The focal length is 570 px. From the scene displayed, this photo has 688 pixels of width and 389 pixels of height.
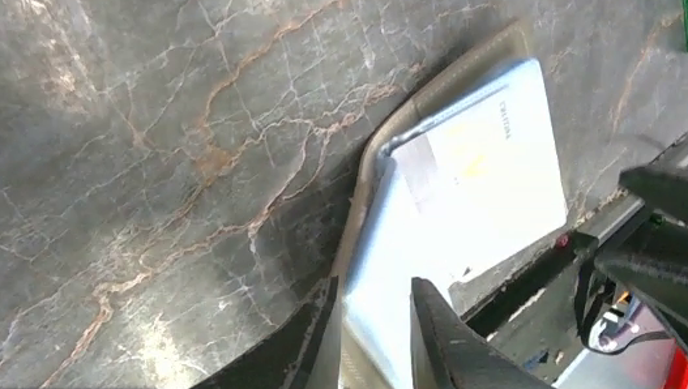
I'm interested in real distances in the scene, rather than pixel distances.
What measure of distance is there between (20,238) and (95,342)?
0.123 ft

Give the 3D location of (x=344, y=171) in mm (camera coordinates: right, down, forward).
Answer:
(0, -8, 202)

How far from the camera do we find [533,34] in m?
0.260

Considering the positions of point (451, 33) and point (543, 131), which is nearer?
point (451, 33)

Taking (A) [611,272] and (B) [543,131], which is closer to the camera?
(A) [611,272]

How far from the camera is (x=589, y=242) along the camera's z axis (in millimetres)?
400

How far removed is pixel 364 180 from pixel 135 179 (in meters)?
0.083

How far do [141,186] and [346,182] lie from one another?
7.6 centimetres

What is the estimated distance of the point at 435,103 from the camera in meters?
0.219

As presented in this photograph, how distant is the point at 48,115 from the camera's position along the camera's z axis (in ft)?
0.433

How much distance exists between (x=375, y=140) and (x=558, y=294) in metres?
0.241

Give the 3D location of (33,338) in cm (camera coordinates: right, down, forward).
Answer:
(-7.7, 3.6, 14.4)

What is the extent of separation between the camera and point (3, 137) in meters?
0.127

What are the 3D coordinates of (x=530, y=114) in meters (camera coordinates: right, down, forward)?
(0.079, -0.034, 0.236)

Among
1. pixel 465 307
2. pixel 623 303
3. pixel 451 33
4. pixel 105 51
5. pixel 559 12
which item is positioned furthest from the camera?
pixel 623 303

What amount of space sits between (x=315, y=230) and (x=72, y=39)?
9.9 centimetres

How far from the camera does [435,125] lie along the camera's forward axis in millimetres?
213

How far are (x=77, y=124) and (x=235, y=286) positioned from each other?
72 mm

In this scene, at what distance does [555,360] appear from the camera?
410 mm

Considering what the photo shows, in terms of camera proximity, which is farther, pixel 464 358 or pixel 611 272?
pixel 611 272

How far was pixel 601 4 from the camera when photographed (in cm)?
29.8

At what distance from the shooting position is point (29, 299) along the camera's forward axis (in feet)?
0.464

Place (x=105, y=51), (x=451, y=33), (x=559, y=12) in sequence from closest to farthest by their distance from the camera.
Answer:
(x=105, y=51)
(x=451, y=33)
(x=559, y=12)
